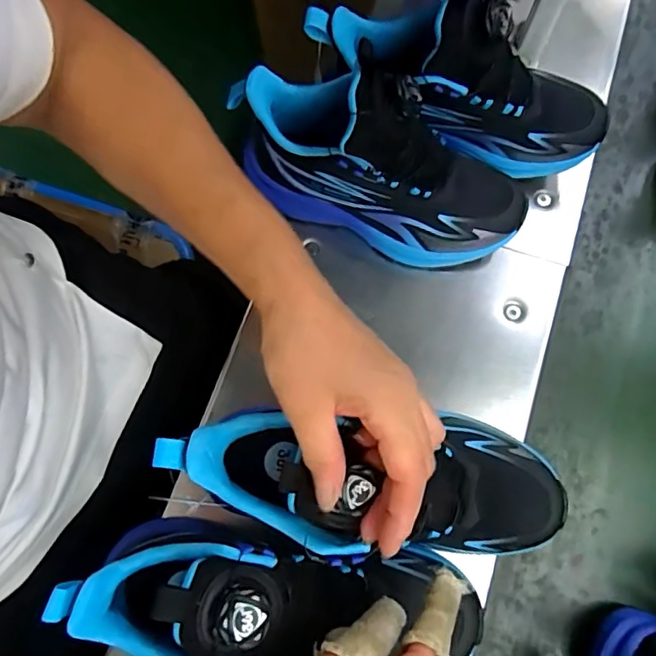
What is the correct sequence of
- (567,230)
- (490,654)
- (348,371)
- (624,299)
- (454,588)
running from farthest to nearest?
1. (567,230)
2. (624,299)
3. (490,654)
4. (454,588)
5. (348,371)

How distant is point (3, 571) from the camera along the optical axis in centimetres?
35.5

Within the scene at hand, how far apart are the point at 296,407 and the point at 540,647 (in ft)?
0.931

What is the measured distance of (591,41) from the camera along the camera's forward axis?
521 millimetres

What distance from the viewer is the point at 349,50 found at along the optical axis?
0.383 meters

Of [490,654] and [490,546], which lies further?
[490,654]

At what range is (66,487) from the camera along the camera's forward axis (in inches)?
14.79

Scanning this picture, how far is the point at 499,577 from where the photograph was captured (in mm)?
397

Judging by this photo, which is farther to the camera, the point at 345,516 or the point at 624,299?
the point at 624,299

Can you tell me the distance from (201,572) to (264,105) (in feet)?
0.984

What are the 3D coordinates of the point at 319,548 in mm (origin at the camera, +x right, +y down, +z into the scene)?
(-4, 117, 284)

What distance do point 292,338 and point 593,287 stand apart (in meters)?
0.323

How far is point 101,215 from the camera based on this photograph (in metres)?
0.633

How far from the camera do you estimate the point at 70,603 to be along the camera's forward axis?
268 mm

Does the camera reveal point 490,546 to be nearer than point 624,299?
Yes

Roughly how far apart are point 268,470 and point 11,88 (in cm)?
25.9

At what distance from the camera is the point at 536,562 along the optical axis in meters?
0.400

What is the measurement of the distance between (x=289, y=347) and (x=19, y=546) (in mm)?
253

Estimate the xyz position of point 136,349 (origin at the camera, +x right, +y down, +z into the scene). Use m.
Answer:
(-0.156, 0.018, 0.437)

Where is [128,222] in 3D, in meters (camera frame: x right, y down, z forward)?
(-0.236, -0.125, 0.634)

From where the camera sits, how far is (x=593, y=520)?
41.5 centimetres

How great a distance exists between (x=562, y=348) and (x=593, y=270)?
8.2cm

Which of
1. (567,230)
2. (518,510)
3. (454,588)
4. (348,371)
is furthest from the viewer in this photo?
(567,230)
